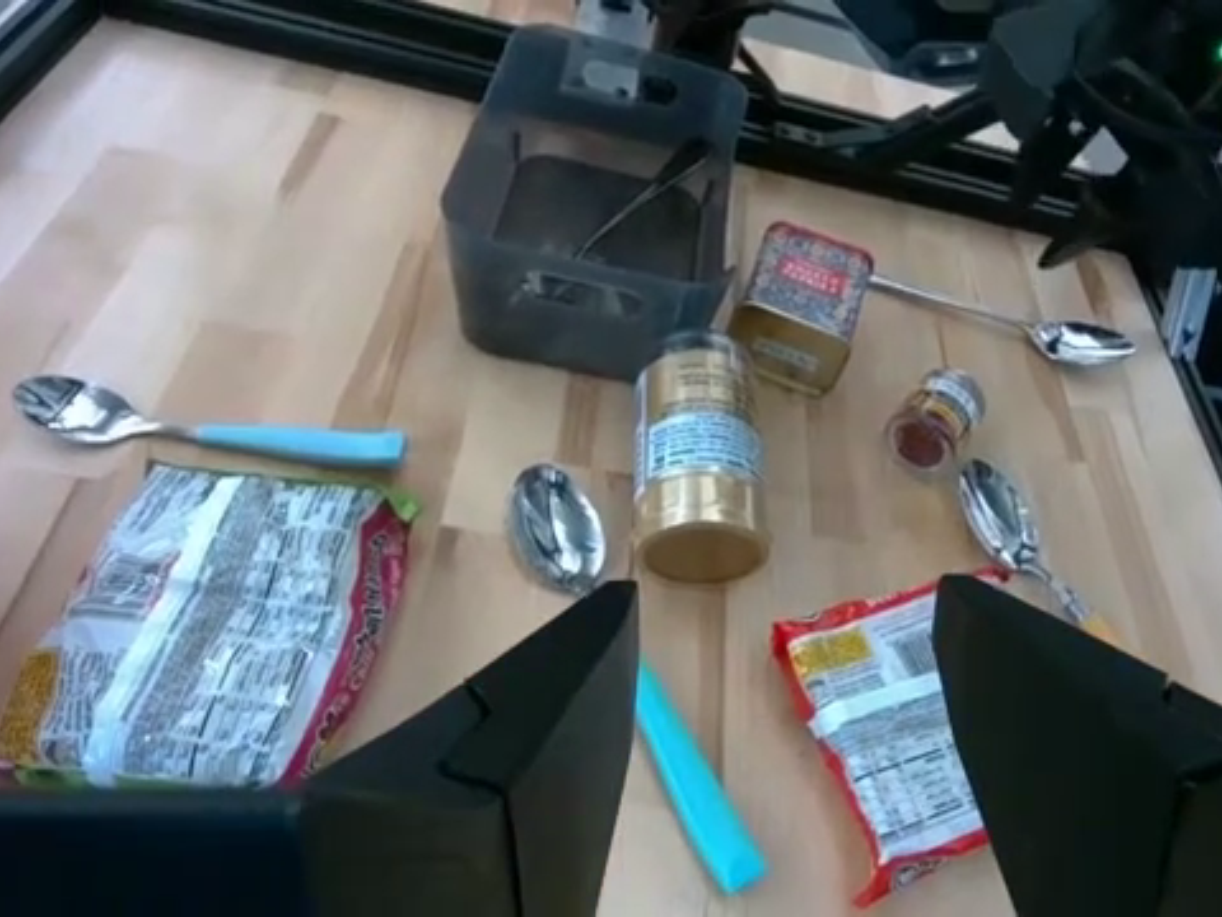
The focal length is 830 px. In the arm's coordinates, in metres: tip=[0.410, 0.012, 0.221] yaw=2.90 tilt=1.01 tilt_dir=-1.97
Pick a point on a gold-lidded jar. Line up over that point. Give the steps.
Gold-lidded jar: at (698, 447)
Where the gripper would land: (588, 903)
Gap right in the picture ≈ 0.025 m
Gap up in the picture ≈ 0.169 m
Picture right, in the arm's axes = (cos(yaw), sin(yaw)) = (cos(2.90), sin(2.90)) = (-0.971, 0.239)
Picture up, in the arm's axes = (-sin(yaw), cos(yaw)) = (-0.239, -0.971)
Move = gap right · picture right + gap up · picture up = 0.025 · (-0.971, 0.239) + 0.169 · (-0.239, -0.971) = (-0.065, -0.158) m
Target = tip + move = (0.410, 0.012) + (-0.065, -0.158) = (0.345, -0.146) m
Distance to move = √((-0.065)² + (-0.158)²) = 0.171 m
Lined up before the move (within 0.02 m)? 0.171 ≥ 0.02, so no
